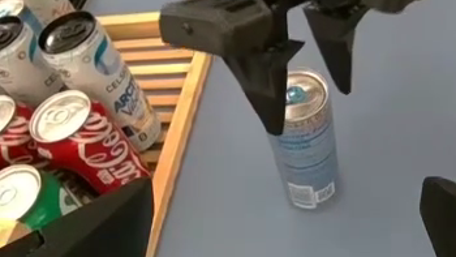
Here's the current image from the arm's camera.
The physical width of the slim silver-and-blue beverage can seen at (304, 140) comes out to 2 inches.
